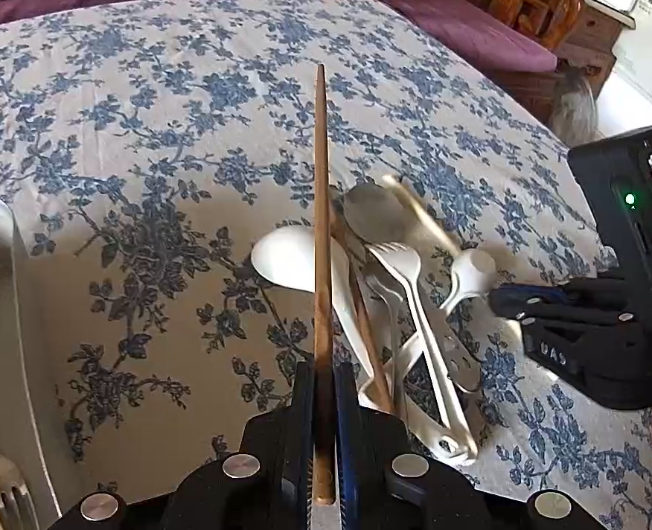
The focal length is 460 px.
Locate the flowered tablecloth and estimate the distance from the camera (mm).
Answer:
(147,106), 353 mm

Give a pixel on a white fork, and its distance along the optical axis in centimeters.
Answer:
(404,278), 25.4 centimeters

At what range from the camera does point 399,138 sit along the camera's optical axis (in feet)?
1.296

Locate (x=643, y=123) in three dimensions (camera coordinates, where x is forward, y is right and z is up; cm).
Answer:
(141.9, 124.6, 55.1)

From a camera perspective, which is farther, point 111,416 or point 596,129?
point 596,129

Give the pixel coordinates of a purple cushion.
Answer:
(467,28)

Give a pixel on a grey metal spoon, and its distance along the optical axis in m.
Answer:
[376, 208], 0.304 m

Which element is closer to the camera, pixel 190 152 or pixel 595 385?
pixel 595 385

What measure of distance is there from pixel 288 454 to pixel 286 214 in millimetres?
230

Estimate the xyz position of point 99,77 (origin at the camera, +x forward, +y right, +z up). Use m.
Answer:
(0.371, -0.215, 0.177)

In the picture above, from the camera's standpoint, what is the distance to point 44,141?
0.300 metres

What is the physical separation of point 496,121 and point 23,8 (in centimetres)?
96.5

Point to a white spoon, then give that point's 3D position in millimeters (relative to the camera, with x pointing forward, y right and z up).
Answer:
(285, 257), at (250, -22, 4)

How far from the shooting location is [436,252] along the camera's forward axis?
1.014ft

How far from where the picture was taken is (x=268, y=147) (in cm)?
34.5

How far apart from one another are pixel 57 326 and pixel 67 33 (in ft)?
1.341

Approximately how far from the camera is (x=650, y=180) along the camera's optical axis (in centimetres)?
13.2

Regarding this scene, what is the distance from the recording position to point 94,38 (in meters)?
0.424

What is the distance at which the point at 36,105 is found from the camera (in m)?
0.329

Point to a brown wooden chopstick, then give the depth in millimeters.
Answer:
(320, 233), 162 millimeters

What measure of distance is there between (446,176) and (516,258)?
0.095m

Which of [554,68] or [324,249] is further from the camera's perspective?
[554,68]

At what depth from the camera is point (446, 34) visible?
0.903 meters
